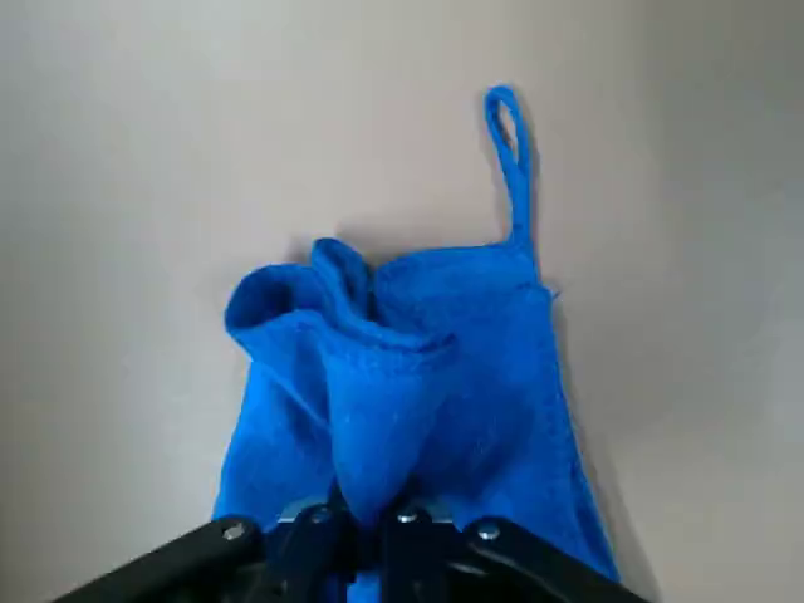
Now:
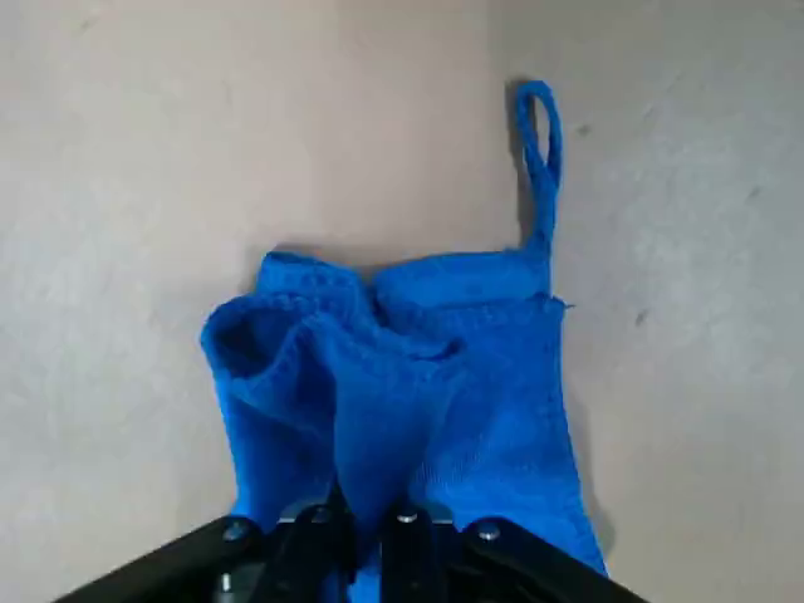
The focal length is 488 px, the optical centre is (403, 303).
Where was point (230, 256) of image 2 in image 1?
[653, 279]
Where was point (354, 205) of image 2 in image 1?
[784, 220]
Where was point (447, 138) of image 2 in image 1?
out of view
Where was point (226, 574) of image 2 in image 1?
on the gripper
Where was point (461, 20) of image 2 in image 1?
out of view
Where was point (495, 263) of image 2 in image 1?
moved
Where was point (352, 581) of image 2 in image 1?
on the gripper
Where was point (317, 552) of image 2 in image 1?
on the gripper
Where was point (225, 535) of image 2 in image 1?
on the gripper
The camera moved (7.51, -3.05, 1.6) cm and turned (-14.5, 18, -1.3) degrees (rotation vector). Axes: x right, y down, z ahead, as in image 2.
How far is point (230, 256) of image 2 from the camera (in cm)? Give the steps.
Same point in image 1: (653, 279)
Lens distortion: small
Without the rotation = (653, 279) rotated by (14.5, -18, 1.3) degrees = (489, 163)
Disparity in x = 489 - 230 = 259 px
Pixels from centre = 489 - 403 = 86 px
Depth = (focal length · move right - pixels from centre · move ahead) / disparity = (488 · 7.51 - 86 · 1.6) / 259 = (3664.88 - 137.6) / 259 = 3527.28 / 259 = 13.6 cm
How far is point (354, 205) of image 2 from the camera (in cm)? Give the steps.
Same point in image 1: (784, 220)
Lens distortion: small
Without the rotation = (784, 220) rotated by (14.5, -18, 1.3) degrees = (599, 116)
Disparity in x = 599 - 354 = 245 px
Pixels from centre = 599 - 403 = 196 px
Depth = (focal length · move right - pixels from centre · move ahead) / disparity = (488 · 7.51 - 196 · 1.6) / 245 = (3664.88 - 313.6) / 245 = 3351.28 / 245 = 13.7 cm
